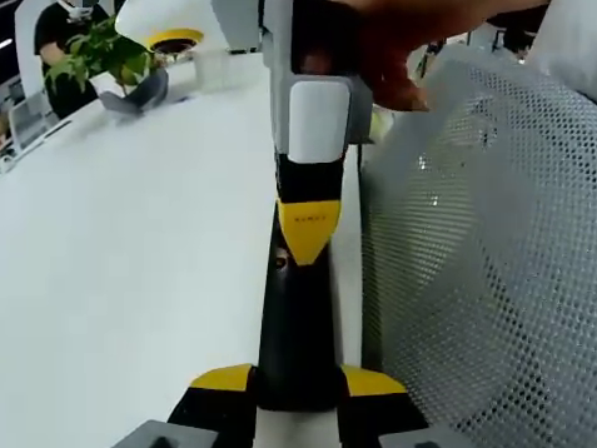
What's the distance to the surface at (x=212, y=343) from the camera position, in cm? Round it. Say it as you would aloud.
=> fourteen centimetres
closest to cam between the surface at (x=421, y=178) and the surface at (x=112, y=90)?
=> the surface at (x=421, y=178)
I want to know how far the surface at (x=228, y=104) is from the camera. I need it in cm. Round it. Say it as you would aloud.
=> forty-six centimetres
